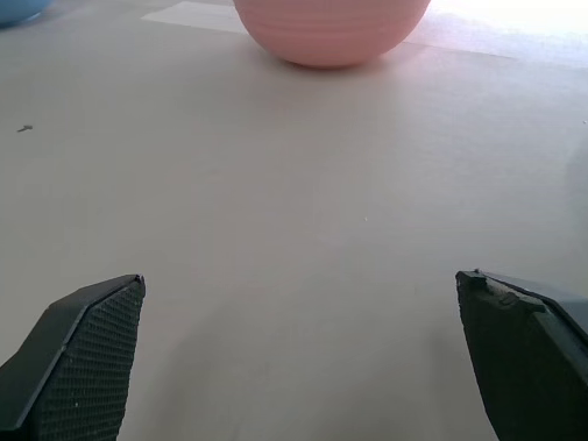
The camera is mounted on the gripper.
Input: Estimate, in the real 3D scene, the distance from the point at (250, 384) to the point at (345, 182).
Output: Estimated: 10.0 centimetres.
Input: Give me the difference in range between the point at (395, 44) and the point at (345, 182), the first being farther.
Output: 8.6 centimetres.
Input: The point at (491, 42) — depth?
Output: About 30.3 centimetres.
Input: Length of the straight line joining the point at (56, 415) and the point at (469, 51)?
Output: Roughly 30.2 centimetres in a straight line.
